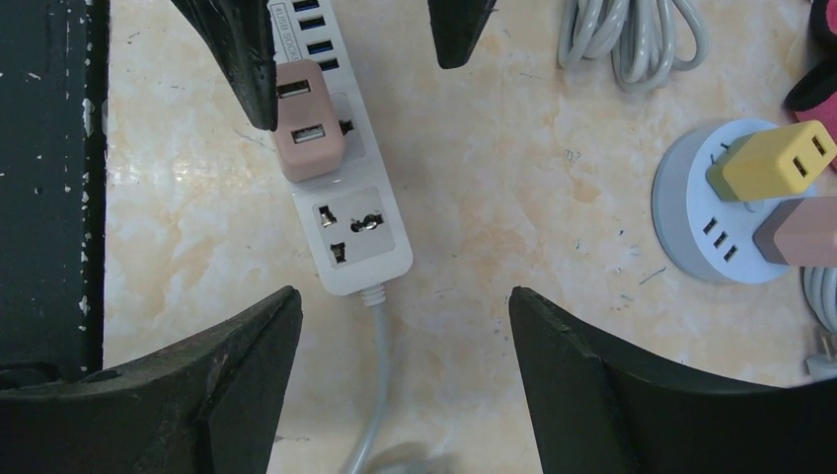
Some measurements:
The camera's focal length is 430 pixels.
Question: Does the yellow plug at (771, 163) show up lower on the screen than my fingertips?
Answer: No.

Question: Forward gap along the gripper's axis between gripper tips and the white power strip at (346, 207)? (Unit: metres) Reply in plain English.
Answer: Measured along the approach axis, the fingertips are short of the white power strip at (346, 207) by 0.070m.

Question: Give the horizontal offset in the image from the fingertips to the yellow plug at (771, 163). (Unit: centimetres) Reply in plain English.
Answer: For the fingers to line up with the yellow plug at (771, 163), the hand should shift 19.5cm right.

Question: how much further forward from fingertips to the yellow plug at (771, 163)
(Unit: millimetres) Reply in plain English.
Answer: To be level with the yellow plug at (771, 163), the gripper must still advance 98mm.

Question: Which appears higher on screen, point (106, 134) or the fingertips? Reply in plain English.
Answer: Point (106, 134) is higher in the photo.

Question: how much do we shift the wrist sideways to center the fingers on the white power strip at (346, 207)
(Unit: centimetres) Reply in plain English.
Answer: The left/right displacement of the white power strip at (346, 207) relative to the tool tip is 3.2cm left.

